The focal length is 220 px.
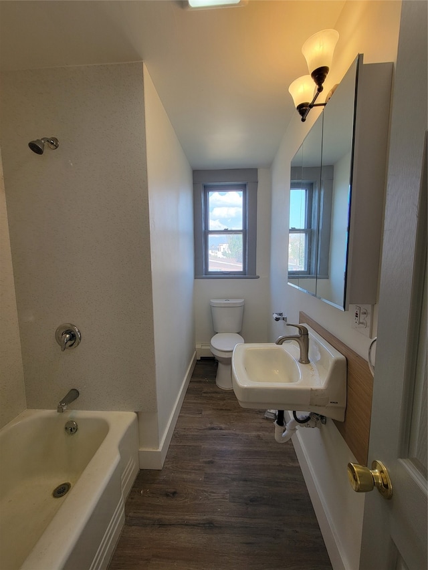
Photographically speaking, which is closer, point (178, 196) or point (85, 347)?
point (85, 347)

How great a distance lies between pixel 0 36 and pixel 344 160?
1.62 m

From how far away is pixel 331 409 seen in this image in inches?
39.4

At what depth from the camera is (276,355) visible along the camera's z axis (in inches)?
57.2

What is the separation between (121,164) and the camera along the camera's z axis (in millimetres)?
1228

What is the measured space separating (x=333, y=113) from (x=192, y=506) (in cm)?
209

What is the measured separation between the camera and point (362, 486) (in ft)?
1.53

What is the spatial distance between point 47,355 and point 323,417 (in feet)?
5.34

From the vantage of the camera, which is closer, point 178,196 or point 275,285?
point 178,196

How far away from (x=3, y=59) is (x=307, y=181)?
5.64 feet

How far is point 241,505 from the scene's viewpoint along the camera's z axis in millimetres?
1246

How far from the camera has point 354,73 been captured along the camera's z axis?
0.76 m

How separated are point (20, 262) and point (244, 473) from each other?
190 centimetres

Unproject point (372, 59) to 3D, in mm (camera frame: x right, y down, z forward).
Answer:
(549, -782, 770)

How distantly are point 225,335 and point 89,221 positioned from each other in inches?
71.2

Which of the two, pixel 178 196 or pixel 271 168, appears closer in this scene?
pixel 178 196

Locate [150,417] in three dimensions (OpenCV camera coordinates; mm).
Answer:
(-408, 850, 1421)

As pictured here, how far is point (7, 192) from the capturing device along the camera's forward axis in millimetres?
1266

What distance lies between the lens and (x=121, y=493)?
1.11m

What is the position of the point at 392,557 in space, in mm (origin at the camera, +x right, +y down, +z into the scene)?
(353, 539, 439)

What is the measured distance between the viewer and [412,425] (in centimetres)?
41

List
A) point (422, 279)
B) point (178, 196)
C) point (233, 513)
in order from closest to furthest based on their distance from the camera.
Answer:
1. point (422, 279)
2. point (233, 513)
3. point (178, 196)

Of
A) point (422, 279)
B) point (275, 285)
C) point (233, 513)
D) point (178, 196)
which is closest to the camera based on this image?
point (422, 279)
